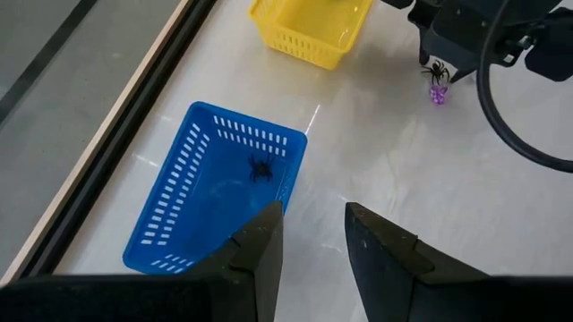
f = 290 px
To put a marker next to the black spider near (261, 165) on the side nearest the small purple trinket near (439, 89), should it go on the left or right of the black spider near (261, 165) in the photo? Right
From the camera's view, which side of the small purple trinket near (439, 89) should you push, left or right, to slide it toward the black spider near (261, 165)? Right
